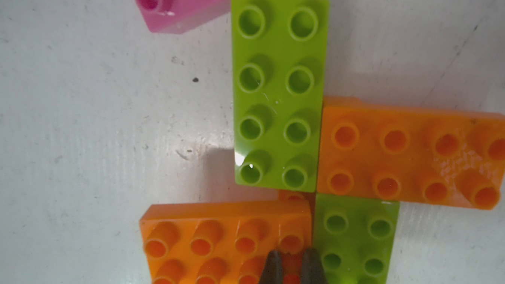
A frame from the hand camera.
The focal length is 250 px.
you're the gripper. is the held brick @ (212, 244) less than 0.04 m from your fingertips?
Yes
